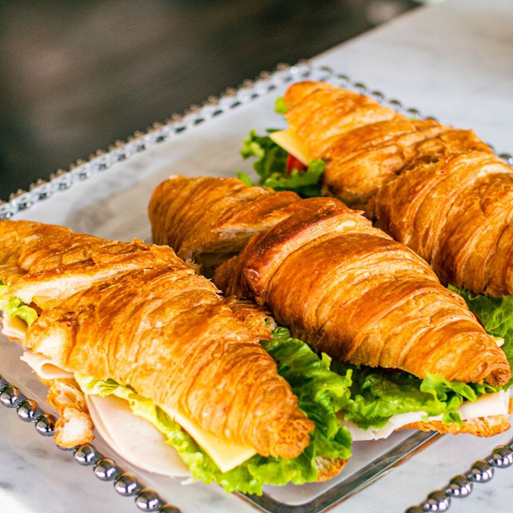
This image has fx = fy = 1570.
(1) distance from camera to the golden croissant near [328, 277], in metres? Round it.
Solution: 0.64 m
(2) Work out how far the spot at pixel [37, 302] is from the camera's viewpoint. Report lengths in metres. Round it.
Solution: 0.65 m
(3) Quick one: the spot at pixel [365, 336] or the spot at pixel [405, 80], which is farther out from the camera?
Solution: the spot at pixel [405, 80]
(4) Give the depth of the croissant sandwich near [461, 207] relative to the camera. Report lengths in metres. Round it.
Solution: 0.69 m
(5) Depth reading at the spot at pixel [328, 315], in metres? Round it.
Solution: 0.64 m
